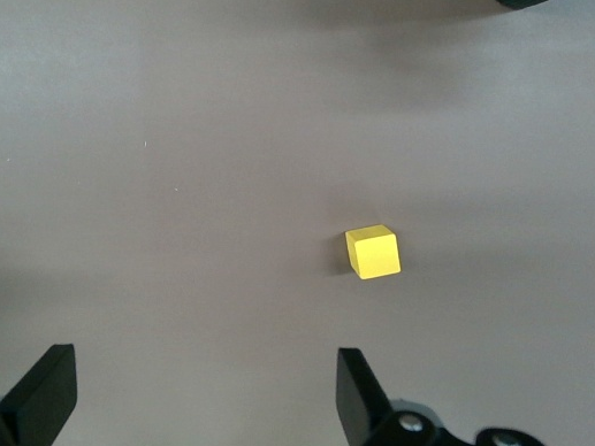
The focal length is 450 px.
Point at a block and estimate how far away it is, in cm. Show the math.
Location: (373, 244)
Endpoints: (368, 226), (378, 276)
Size in the image = √((378 − 368)² + (276 − 226)²) = 51 px
Actual size ≈ 6.2 cm
Distance = focal length × actual size ÷ size in the image = 450 × 6.2 ÷ 51 = 54.7 cm
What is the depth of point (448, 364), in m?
0.606
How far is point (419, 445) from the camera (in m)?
0.097
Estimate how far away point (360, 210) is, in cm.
56.6
